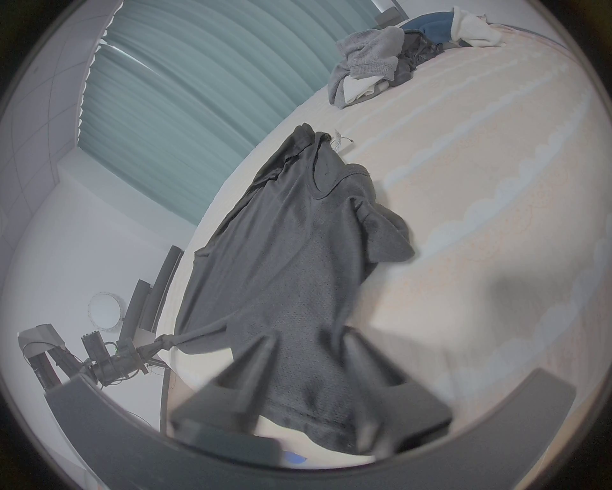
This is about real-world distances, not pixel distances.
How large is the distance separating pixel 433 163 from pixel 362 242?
92 mm

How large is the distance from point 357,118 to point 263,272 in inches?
11.26

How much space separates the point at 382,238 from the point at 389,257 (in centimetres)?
1.8

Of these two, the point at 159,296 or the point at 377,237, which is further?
the point at 159,296

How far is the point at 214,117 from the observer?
1.179 meters

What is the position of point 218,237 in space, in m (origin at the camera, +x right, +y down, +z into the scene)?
(-0.232, -0.020, 0.408)

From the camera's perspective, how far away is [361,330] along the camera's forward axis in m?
0.095

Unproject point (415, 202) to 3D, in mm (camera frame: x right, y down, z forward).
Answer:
(81, -32, 106)

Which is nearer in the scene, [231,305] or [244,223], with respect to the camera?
[231,305]

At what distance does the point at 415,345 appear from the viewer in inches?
2.72

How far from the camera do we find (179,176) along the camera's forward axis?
162.1cm

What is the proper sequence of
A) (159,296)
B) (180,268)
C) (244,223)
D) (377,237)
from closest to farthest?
1. (377,237)
2. (244,223)
3. (180,268)
4. (159,296)

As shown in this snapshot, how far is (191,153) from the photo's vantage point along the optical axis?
143.6 centimetres

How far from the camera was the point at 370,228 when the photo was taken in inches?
4.82

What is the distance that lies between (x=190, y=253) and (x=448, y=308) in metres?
0.958

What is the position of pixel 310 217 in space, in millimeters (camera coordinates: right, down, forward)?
(5, -30, 177)

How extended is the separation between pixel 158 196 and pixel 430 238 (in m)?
2.797

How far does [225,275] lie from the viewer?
10.46 inches

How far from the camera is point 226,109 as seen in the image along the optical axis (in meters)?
1.142

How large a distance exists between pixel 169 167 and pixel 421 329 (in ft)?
7.922

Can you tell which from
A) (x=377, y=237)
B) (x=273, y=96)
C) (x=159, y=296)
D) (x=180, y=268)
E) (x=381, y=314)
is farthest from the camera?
(x=159, y=296)

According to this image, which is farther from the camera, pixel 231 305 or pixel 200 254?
pixel 200 254

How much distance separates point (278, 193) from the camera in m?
0.268
